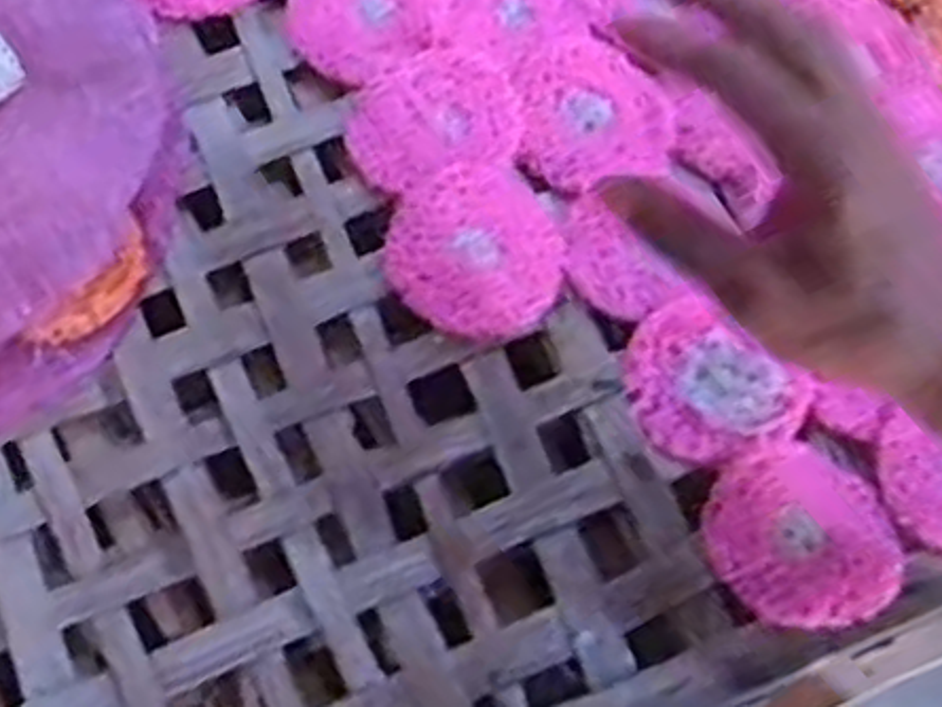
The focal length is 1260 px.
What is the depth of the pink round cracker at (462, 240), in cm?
56.3
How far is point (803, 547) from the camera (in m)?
0.52
